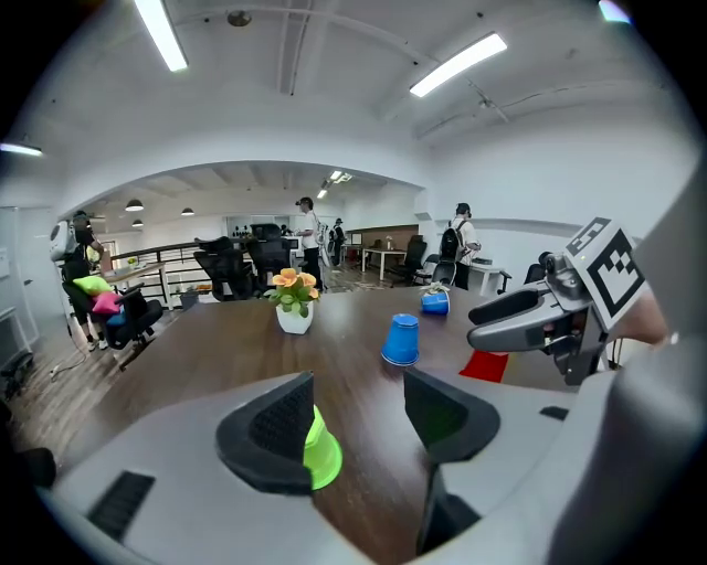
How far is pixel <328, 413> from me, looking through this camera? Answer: Maybe 0.184 m.
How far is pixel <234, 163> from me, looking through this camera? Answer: Maybe 1.767 m.
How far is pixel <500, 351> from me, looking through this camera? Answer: Maybe 0.125 m.
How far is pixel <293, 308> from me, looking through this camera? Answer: Maybe 0.309 m.
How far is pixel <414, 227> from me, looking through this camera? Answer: Maybe 3.588 m.
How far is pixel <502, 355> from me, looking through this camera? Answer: Maybe 0.174 m.
